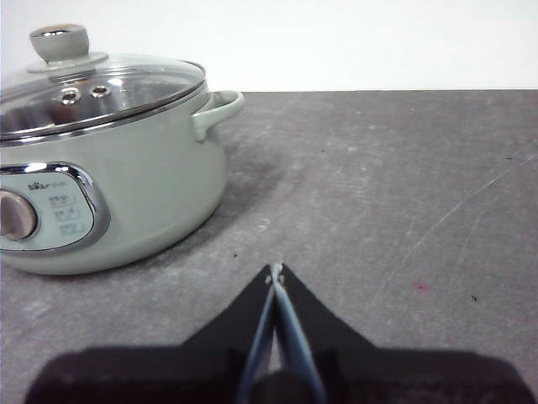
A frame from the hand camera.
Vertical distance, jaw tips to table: 5.0 inches
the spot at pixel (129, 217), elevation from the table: 2.4 inches
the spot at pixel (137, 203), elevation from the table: 2.8 inches
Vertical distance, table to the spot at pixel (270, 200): 0.0 inches
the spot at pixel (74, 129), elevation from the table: 5.4 inches
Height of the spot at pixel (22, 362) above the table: 0.0 inches
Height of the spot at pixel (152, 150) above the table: 4.2 inches
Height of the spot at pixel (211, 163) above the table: 2.7 inches
